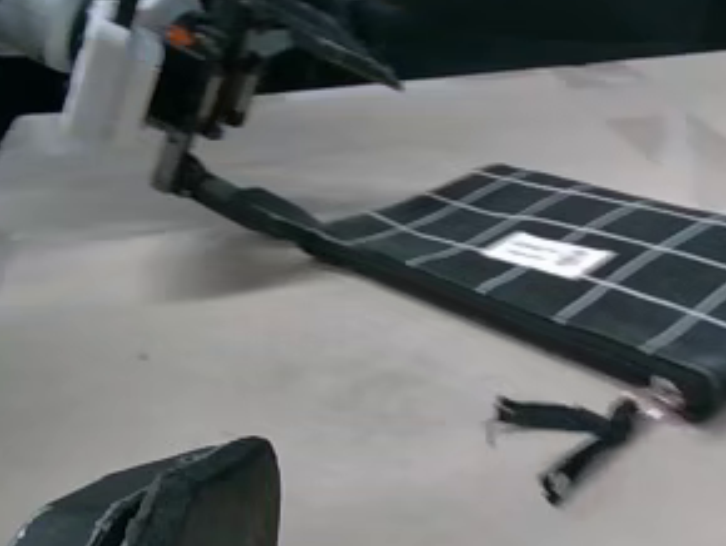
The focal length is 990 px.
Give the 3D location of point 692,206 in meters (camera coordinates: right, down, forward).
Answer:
(0.161, -0.033, 0.473)

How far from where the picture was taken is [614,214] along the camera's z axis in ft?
1.437

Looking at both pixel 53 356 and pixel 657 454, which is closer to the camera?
pixel 657 454

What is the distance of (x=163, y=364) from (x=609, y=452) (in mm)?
172

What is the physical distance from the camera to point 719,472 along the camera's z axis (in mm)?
279

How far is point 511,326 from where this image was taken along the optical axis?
0.370 m

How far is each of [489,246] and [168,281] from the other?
14.0cm

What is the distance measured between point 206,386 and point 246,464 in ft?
0.896

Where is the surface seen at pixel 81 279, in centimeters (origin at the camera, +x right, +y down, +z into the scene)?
(-12.3, 0.4, 46.1)

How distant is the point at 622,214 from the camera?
0.437 m

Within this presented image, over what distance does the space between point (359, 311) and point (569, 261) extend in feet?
0.286

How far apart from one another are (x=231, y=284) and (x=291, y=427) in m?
0.123

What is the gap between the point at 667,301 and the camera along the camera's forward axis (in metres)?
0.351

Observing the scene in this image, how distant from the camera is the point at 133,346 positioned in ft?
1.300

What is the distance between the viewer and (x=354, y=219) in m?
0.466

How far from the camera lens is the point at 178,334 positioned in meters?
0.401

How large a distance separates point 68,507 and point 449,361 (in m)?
0.286

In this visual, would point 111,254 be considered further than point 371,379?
Yes

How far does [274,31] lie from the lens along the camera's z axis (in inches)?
17.53

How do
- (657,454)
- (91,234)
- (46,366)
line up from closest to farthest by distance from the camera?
(657,454), (46,366), (91,234)

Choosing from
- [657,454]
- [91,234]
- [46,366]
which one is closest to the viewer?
[657,454]

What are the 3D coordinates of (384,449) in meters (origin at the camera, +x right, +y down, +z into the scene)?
(0.007, 0.056, 0.311)
